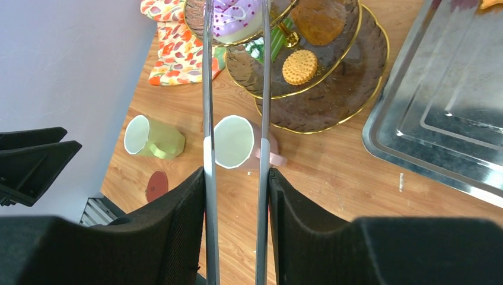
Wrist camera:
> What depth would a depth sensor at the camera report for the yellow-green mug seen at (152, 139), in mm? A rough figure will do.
508 mm
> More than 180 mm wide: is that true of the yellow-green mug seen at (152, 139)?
no
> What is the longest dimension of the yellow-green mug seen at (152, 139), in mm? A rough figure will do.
126 mm
